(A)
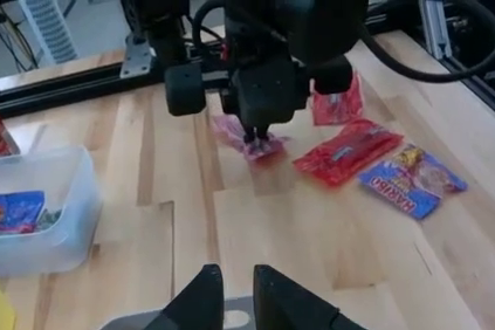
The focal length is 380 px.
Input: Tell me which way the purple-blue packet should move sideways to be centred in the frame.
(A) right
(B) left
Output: (B)
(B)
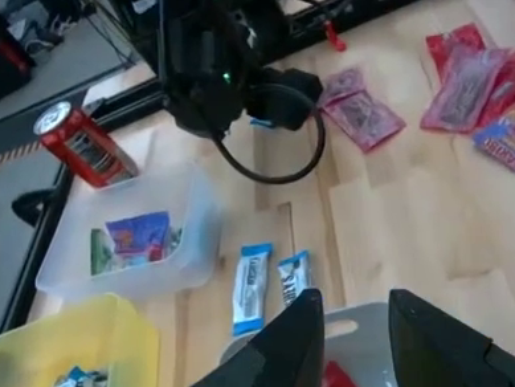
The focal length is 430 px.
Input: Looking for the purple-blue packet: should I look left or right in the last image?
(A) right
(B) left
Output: (B)
